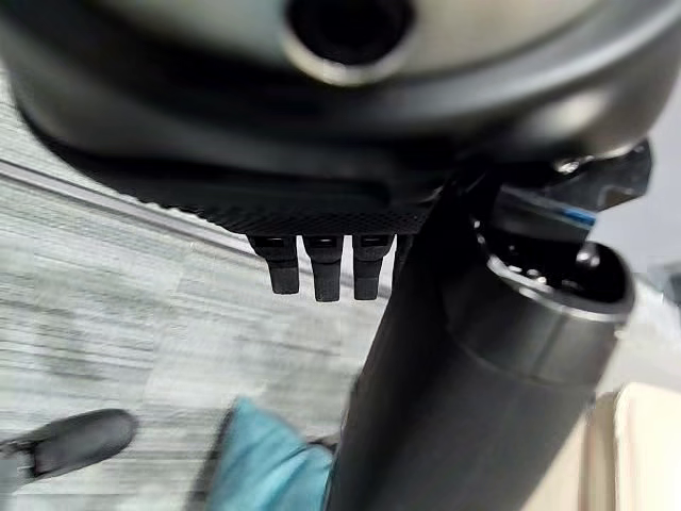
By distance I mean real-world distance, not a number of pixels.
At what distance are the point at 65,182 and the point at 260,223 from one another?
65.0cm

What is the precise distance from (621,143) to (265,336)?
649 millimetres

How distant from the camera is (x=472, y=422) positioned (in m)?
0.071

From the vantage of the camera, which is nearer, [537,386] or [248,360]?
[537,386]

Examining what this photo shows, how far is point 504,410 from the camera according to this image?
66 millimetres

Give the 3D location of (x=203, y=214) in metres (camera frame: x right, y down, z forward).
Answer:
(-0.039, -0.014, 0.083)

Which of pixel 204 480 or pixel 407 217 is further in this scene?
pixel 204 480

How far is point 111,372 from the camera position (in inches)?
21.05

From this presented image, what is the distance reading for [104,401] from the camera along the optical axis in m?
0.526

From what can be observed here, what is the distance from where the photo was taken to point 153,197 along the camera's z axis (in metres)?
0.076

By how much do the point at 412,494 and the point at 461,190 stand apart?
74mm

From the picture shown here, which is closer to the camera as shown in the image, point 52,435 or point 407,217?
point 407,217

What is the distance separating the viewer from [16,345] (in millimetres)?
478

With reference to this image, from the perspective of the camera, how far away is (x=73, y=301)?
0.520m

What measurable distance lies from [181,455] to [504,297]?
66.3 cm

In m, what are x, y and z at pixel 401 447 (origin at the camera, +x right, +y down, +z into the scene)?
(0.011, 0.043, 0.078)

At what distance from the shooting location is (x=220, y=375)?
1.958ft
